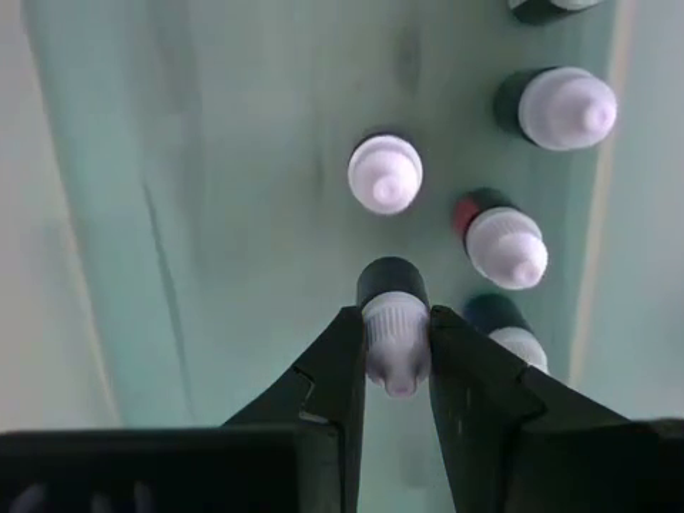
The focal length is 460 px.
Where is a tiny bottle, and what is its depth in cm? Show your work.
Position in the image: (499, 234)
Edge pixels: (474, 265), (524, 215)
Apparent size = sqrt((524 - 474)^2 + (265 - 215)^2) = 71 px
True size: about 1.7 cm
Depth = focal length * true size / apparent size = 460 * 1.7 / 71 = 11.0 cm
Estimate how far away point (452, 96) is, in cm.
13.4
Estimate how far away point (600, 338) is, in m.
0.156
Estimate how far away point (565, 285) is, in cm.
15.1
